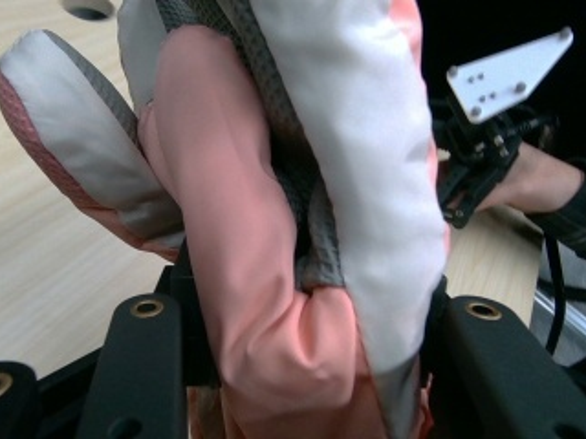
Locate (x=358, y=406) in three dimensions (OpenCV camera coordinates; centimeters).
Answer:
(1.1, 3.4, 7.2)

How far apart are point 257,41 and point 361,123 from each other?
0.89 inches

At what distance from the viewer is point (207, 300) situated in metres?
0.070

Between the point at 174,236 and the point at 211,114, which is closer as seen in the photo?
the point at 211,114

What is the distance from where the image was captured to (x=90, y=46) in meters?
0.345

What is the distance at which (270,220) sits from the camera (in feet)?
0.228

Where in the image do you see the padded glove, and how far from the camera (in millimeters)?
[297,229], 76 millimeters

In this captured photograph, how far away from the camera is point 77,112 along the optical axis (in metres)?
0.078

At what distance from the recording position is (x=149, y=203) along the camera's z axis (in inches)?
3.59

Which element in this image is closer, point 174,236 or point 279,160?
point 279,160

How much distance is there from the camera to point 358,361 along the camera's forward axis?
0.070m

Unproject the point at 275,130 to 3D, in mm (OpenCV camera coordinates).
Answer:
(-3, -17, 75)

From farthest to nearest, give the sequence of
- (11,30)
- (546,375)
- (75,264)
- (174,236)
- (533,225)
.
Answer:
(533,225), (11,30), (75,264), (174,236), (546,375)

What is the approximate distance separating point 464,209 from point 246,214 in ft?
1.003

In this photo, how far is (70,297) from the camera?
8.99 inches

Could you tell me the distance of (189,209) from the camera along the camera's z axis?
0.070 meters

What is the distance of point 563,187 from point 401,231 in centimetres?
39.5

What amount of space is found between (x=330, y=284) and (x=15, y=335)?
217 mm
